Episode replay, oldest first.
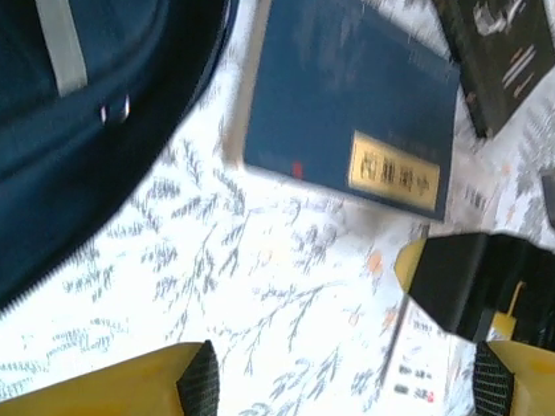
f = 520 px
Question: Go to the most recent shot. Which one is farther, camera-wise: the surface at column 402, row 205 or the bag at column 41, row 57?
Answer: Of the surface at column 402, row 205 and the bag at column 41, row 57, the camera is farther from the surface at column 402, row 205.

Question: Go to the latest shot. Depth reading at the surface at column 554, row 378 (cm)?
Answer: The range from the camera to the surface at column 554, row 378 is 7.1 centimeters.

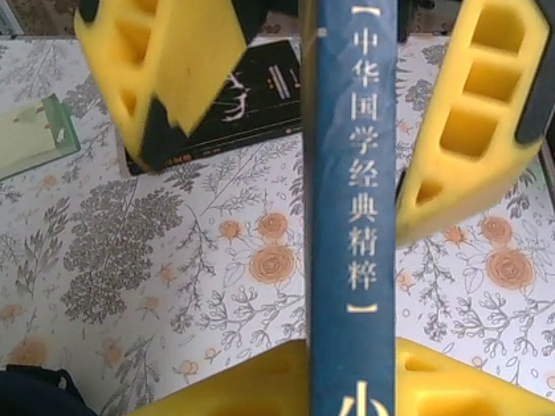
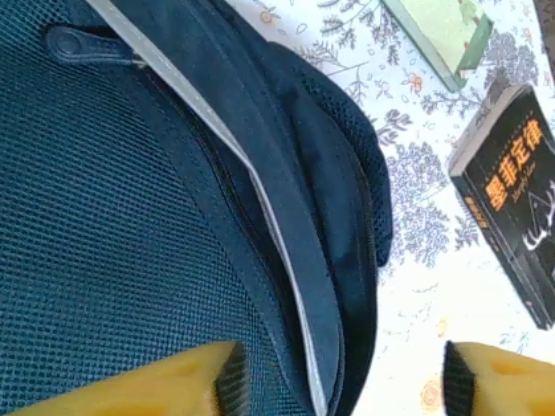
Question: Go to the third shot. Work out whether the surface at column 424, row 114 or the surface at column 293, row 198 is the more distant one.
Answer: Comparing the surface at column 293, row 198 and the surface at column 424, row 114, the more distant object is the surface at column 424, row 114.

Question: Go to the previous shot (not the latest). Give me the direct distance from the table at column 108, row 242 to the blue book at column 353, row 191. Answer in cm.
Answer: Measured point to point, the table at column 108, row 242 and the blue book at column 353, row 191 are 47.0 centimeters apart.

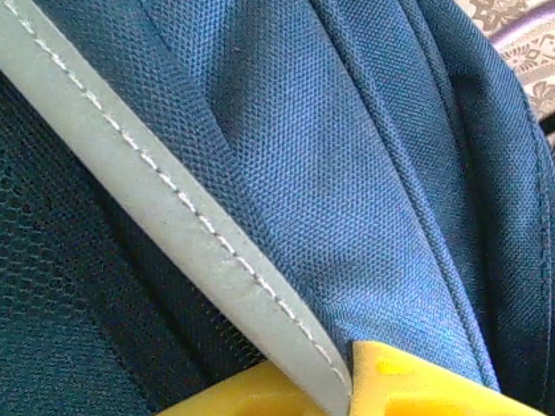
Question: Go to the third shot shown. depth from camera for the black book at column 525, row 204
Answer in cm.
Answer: The estimated depth of the black book at column 525, row 204 from the camera is 48.6 centimeters.

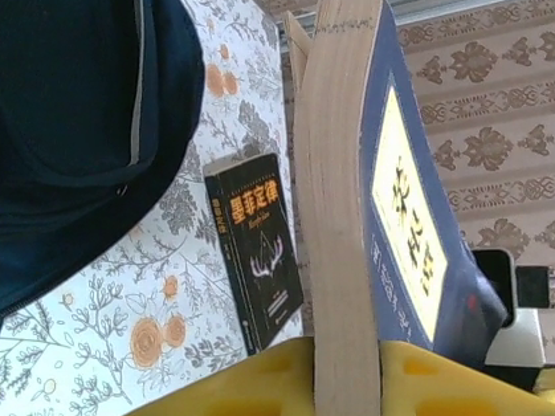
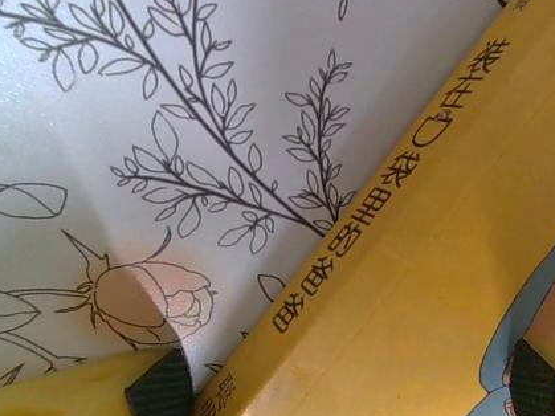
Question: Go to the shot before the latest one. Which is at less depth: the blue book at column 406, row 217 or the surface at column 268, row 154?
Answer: Between the blue book at column 406, row 217 and the surface at column 268, row 154, the one that comes first in depth is the blue book at column 406, row 217.

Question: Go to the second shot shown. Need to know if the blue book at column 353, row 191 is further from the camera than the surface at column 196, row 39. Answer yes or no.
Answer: No.

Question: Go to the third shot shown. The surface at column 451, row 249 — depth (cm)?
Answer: The depth of the surface at column 451, row 249 is 44.1 centimeters.

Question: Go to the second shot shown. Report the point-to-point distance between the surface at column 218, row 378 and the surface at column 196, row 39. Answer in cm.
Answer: Going straight from the surface at column 218, row 378 to the surface at column 196, row 39 covers 9.4 centimeters.

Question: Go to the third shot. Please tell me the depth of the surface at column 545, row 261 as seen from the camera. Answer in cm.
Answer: The surface at column 545, row 261 sits 50.4 centimeters from the camera.

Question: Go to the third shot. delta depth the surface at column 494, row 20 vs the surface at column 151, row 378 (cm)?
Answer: Depth-wise, the surface at column 494, row 20 exceeds the surface at column 151, row 378 by 42.7 centimeters.

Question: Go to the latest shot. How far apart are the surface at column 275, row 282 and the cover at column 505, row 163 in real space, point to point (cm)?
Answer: The actual distance between the surface at column 275, row 282 and the cover at column 505, row 163 is close to 4.3 centimeters.

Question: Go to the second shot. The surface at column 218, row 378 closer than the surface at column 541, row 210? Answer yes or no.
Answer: Yes.

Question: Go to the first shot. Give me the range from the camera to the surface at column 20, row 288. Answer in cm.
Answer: The camera is separated from the surface at column 20, row 288 by 18.8 centimeters.

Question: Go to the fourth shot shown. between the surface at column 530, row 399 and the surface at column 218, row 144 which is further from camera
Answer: Comparing how far the surface at column 530, row 399 and the surface at column 218, row 144 are from the camera, the farther is the surface at column 530, row 399.

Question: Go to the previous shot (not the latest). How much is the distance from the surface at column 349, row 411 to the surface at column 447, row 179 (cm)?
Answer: The actual distance between the surface at column 349, row 411 and the surface at column 447, row 179 is close to 74.1 centimeters.

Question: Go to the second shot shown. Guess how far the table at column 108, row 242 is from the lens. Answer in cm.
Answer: The range from the camera to the table at column 108, row 242 is 49.3 centimeters.

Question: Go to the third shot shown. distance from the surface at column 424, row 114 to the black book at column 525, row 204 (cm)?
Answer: The estimated distance from the black book at column 525, row 204 to the surface at column 424, row 114 is 15.2 centimeters.

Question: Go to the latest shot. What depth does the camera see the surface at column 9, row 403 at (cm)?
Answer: The surface at column 9, row 403 lies at roughly 7.6 centimeters from the camera.

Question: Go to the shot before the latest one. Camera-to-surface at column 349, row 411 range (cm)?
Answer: Seen from the camera, the surface at column 349, row 411 lies at a depth of 7.1 centimeters.

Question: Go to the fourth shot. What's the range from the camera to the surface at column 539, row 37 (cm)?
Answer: The distance between the camera and the surface at column 539, row 37 comes out to 56.7 centimeters.

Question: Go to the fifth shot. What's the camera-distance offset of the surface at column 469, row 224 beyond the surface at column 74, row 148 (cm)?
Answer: The surface at column 469, row 224 sits deeper in the scene than the surface at column 74, row 148, by 47.8 centimeters.

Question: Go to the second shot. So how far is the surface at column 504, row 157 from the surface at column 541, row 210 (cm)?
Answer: A string stretched from the surface at column 504, row 157 to the surface at column 541, row 210 would measure 39.9 centimeters.

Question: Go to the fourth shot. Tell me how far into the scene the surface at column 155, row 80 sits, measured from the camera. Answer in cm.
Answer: The camera sees the surface at column 155, row 80 at a depth of 7.5 centimeters.

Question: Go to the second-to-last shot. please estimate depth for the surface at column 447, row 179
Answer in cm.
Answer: The camera sees the surface at column 447, row 179 at a depth of 76.5 centimeters.

